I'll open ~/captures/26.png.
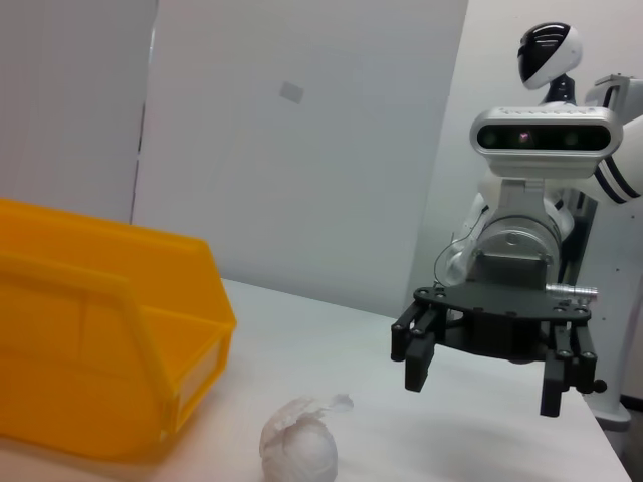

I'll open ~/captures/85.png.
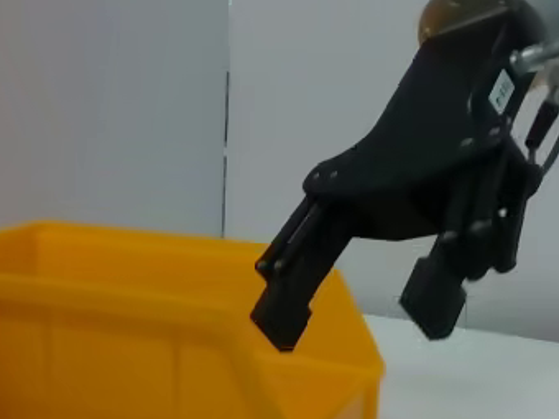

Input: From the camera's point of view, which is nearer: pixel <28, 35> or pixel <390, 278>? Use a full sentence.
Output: Between pixel <28, 35> and pixel <390, 278>, the one closer to the camera is pixel <28, 35>.
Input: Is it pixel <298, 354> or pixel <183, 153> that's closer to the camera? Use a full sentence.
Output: Of pixel <298, 354> and pixel <183, 153>, the one in front from the camera's view is pixel <298, 354>.
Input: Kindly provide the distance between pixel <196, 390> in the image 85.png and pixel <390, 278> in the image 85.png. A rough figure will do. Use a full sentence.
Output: A straight line from pixel <196, 390> in the image 85.png to pixel <390, 278> in the image 85.png would be 20 in long.
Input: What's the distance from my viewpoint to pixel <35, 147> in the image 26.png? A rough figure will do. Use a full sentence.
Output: The depth of pixel <35, 147> in the image 26.png is 25 in.
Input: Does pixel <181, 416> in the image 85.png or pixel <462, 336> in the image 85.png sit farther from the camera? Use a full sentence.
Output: Between pixel <181, 416> in the image 85.png and pixel <462, 336> in the image 85.png, the greater distance from the camera belongs to pixel <462, 336> in the image 85.png.
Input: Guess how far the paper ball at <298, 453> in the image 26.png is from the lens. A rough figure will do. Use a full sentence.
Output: The distance between the lens and the paper ball at <298, 453> in the image 26.png is 14 in.
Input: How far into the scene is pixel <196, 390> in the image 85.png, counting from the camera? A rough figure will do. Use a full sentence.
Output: Seen from the camera, pixel <196, 390> in the image 85.png lies at a depth of 17 in.
